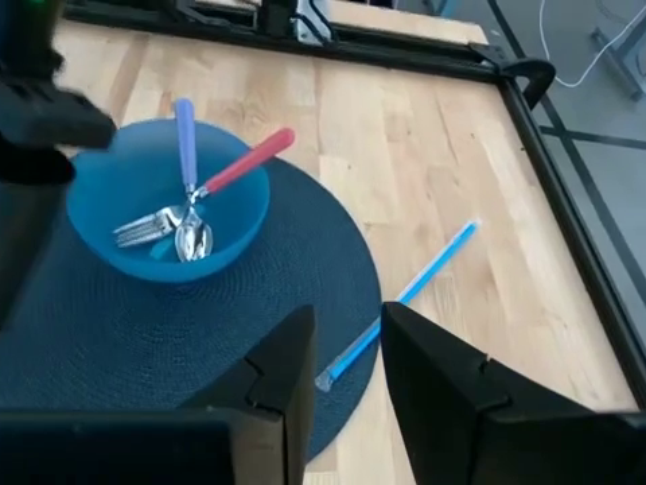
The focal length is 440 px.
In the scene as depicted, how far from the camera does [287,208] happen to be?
0.47m

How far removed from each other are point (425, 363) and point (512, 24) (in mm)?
3188

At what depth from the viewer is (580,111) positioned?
235.9cm

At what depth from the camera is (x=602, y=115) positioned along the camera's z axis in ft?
7.79

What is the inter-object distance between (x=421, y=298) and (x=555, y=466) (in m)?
0.41

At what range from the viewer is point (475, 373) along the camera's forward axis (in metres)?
0.07

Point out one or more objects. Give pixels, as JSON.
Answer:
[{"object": "blue stick", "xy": [405, 295]}]

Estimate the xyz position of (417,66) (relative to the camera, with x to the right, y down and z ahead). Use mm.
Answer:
(145, -271, 678)

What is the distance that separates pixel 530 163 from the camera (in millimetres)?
607

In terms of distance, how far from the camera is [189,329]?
369 millimetres

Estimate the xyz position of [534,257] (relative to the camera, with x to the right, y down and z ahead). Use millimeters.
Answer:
(241, 18, 506)

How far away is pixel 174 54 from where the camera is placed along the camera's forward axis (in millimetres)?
590

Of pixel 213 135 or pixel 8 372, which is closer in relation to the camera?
pixel 8 372

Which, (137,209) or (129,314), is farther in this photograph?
(137,209)

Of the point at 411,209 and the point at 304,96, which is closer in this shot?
the point at 411,209

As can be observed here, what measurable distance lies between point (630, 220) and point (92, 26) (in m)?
2.13

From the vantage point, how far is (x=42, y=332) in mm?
340

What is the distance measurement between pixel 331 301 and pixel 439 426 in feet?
1.12
